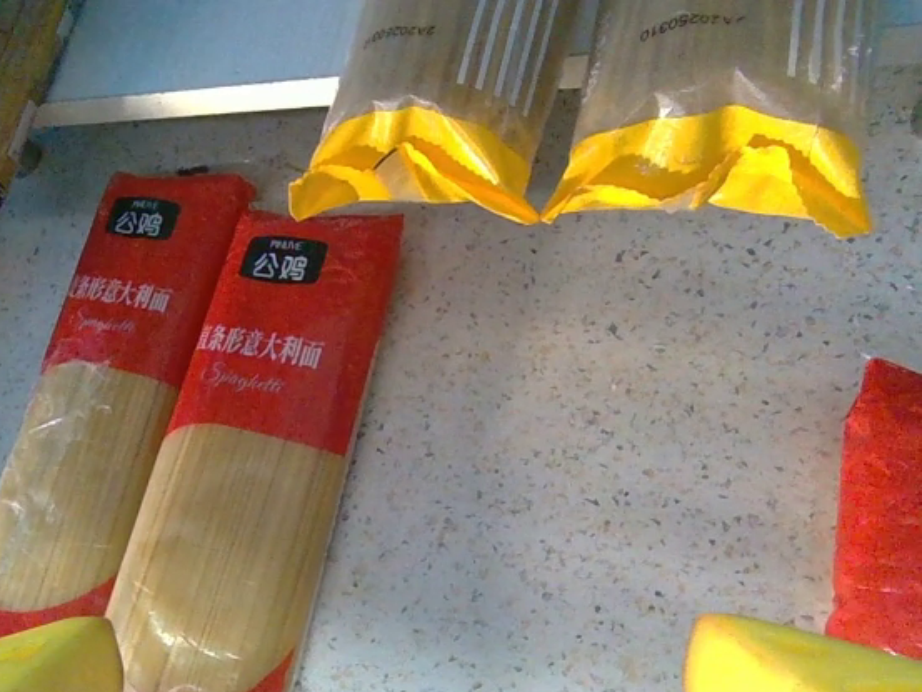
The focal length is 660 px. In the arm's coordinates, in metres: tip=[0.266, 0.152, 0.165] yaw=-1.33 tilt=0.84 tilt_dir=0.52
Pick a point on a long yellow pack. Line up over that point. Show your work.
Long yellow pack: pixel (727, 104)
Going straight down, the gripper lands at: (526, 642)
Offset right in the image ≈ 0.072 m
Offset up in the image ≈ 0.129 m
Image right, in the arm's axes = (cos(yaw), sin(yaw)) = (cos(-1.33), sin(-1.33)) = (0.238, -0.971)
Image up, in the arm's axes = (-sin(yaw), cos(yaw)) = (0.971, 0.238)
Move = offset right × image right + offset up × image up = 0.072 × (0.238, -0.971) + 0.129 × (0.971, 0.238) = (0.142, -0.039) m
Goal = tip + move = (0.266, 0.152) + (0.142, -0.039) = (0.408, 0.113) m
Length of the move = √(0.142² + (-0.039)²) = 0.147 m
Lined up before the move (within 0.02 m)? 0.147 ≥ 0.02, so no
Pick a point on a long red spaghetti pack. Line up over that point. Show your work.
Long red spaghetti pack: pixel (57, 526)
Going straight down, the gripper lands at: (526, 642)
Offset right in the image ≈ -0.188 m
Offset up in the image ≈ 0.046 m
Image right, in the arm's axes = (cos(yaw), sin(yaw)) = (cos(-1.33), sin(-1.33)) = (0.238, -0.971)
Image up, in the arm's axes = (-sin(yaw), cos(yaw)) = (0.971, 0.238)
Move = offset right × image right + offset up × image up = -0.188 × (0.238, -0.971) + 0.046 × (0.971, 0.238) = (0.000, 0.193) m
Goal = tip + move = (0.266, 0.152) + (0.000, 0.193) = (0.266, 0.345) m
Length of the move = √(0.000² + 0.193²) = 0.193 m
Lined up before the move (within 0.02 m)? 0.193 ≥ 0.02, so no
